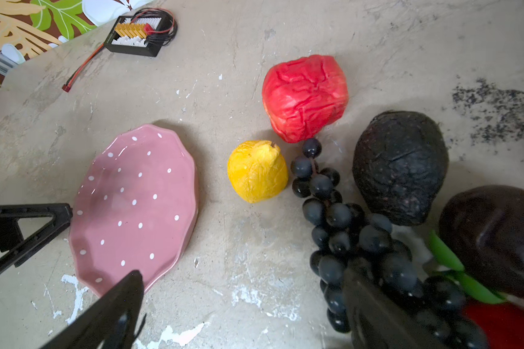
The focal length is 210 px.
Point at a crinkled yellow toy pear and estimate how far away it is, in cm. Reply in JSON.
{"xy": [256, 165], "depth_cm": 17.6}
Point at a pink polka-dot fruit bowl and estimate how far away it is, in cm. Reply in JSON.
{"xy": [136, 201], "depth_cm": 26.6}
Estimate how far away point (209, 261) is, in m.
0.219
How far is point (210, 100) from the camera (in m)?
0.284
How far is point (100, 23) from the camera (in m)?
0.509
